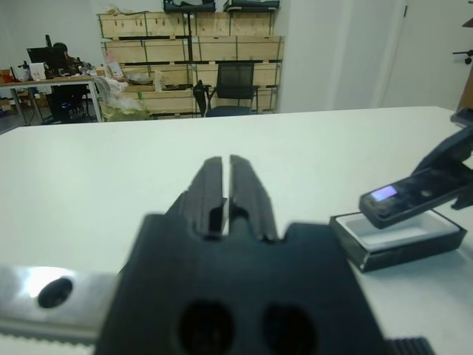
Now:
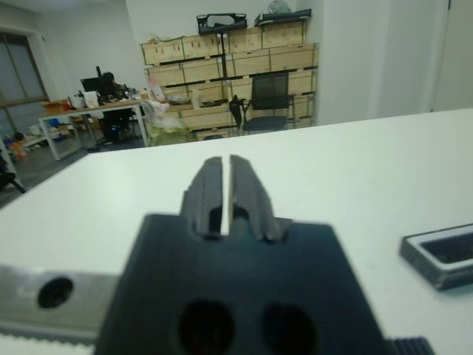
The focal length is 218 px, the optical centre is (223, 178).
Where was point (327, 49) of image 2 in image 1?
[291, 44]
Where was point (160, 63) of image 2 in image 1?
[120, 38]
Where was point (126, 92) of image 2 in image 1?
[80, 67]
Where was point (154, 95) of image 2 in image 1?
[111, 72]
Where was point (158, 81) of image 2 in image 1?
[116, 57]
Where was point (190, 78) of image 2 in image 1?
[152, 58]
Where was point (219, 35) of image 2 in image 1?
[185, 15]
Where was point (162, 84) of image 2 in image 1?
[120, 61]
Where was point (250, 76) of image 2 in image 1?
[216, 62]
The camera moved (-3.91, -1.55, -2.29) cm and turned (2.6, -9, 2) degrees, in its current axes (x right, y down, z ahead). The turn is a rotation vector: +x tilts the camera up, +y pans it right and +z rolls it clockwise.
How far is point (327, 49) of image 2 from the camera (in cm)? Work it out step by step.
Same point in image 1: (291, 44)
Lens distortion: small
Corrected for the turn = (291, 44) rotated by (-2.6, 9, -2) degrees = (323, 47)
Disparity in x = 323 − 327 = -4 px, too small to triangulate
Estimated depth ≈ 216.6 cm
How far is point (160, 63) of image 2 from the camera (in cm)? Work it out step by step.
Same point in image 1: (120, 38)
Lens distortion: small
Corrected for the turn = (120, 38) rotated by (-2.6, 9, -2) degrees = (157, 62)
Disparity in x = 157 − 160 = -3 px, too small to triangulate
Estimated depth ≈ 263.5 cm
